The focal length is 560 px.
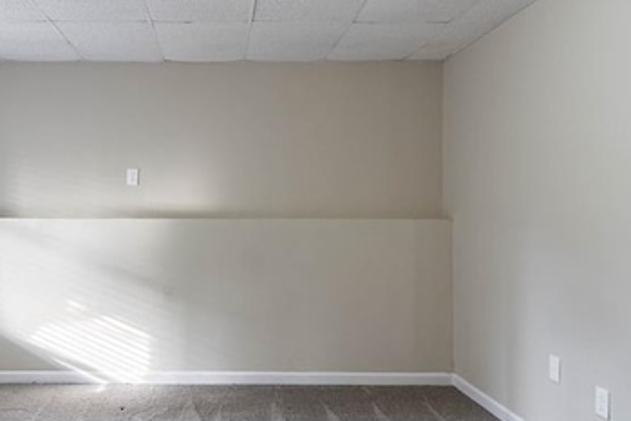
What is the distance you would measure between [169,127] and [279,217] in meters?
1.05

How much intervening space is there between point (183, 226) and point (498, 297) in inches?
82.3

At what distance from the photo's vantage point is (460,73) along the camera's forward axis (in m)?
4.07

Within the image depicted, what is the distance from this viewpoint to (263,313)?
3991mm

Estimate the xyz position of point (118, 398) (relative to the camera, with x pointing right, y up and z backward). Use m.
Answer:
(-1.29, -1.23, -3.52)

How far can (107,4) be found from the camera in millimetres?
2884

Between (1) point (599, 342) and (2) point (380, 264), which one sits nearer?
(1) point (599, 342)

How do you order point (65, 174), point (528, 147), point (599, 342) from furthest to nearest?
point (65, 174) → point (528, 147) → point (599, 342)

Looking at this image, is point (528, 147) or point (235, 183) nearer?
point (528, 147)

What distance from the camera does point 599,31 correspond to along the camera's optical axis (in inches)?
106

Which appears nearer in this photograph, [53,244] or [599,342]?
[599,342]

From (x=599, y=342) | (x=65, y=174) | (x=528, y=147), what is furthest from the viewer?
(x=65, y=174)

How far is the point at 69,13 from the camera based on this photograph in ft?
9.81

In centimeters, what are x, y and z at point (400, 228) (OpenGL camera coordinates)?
(58, -13, -414)

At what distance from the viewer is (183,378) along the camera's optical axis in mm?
3885

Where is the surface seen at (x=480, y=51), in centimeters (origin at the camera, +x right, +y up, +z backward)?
(102, 101, -377)

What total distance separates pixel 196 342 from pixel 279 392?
68cm

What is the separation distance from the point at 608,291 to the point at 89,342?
10.3 ft

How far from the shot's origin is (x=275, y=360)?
4.00 meters

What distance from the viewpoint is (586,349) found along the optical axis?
277 centimetres

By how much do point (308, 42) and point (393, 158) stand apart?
1.11 metres

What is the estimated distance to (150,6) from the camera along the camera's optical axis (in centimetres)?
295

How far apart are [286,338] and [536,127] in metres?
2.09
